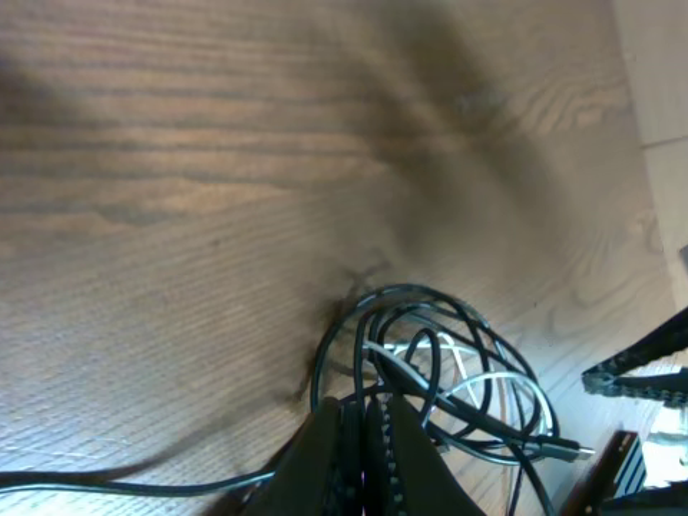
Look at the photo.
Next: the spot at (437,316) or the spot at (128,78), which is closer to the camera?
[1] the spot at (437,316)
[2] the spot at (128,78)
[2] the spot at (128,78)

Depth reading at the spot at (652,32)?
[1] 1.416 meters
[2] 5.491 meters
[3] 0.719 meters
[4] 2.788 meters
[3] 0.719 meters

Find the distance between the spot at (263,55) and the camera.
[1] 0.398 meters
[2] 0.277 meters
[2] 0.277 meters

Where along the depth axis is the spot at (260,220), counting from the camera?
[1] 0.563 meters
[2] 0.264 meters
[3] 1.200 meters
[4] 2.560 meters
[2] 0.264 meters

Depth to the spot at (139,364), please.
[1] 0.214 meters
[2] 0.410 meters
[1] 0.214 meters

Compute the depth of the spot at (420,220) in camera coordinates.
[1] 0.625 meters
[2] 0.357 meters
[2] 0.357 meters

